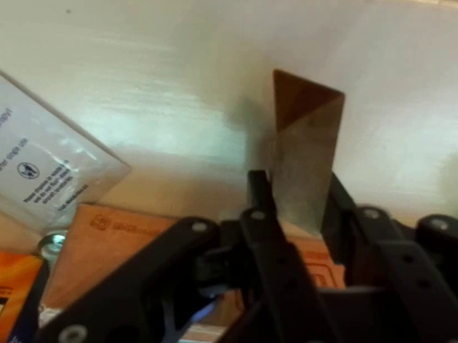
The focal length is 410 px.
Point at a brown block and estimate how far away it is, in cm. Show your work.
Pixel: (306, 148)
Edges: (272, 147), (333, 158)
Span in the image = sqrt((333 - 272)**2 + (158 - 147)**2) = 62 px
Real span ~ 2.2 cm
Distance = focal length * real span / span in the image = 410 * 2.2 / 62 = 14.5 cm
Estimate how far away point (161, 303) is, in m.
0.098
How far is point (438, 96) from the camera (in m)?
0.156
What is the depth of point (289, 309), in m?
0.081
